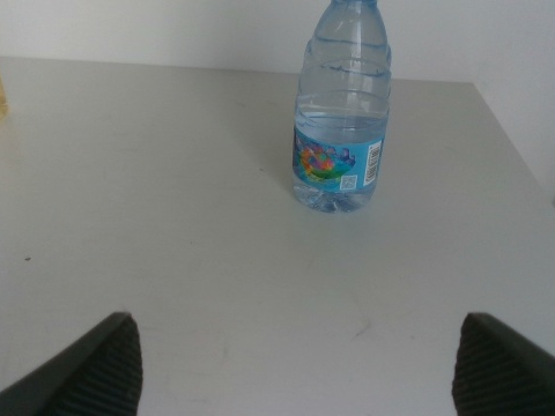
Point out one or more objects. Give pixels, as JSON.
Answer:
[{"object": "clear water bottle", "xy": [343, 110]}]

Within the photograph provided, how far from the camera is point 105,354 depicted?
9.7cm

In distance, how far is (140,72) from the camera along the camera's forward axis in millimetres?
601

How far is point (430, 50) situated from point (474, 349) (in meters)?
0.54

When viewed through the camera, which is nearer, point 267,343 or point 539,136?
point 267,343

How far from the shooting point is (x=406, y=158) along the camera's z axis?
46.2cm

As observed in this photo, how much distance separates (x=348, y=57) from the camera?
32.8cm

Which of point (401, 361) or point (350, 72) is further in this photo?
point (350, 72)

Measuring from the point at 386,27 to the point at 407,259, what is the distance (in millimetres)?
322

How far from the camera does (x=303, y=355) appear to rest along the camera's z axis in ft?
0.93

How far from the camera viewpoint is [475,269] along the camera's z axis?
348 millimetres

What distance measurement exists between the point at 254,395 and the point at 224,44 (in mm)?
443

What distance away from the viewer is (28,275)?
325 mm

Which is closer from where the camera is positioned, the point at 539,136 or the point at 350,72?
the point at 350,72

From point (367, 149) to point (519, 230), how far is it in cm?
13.2

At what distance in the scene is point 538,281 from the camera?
34.2 cm

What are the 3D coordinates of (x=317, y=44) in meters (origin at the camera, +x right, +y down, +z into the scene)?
(0.025, -0.104, 0.333)

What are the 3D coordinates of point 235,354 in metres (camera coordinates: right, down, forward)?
(-0.023, 0.079, 0.283)
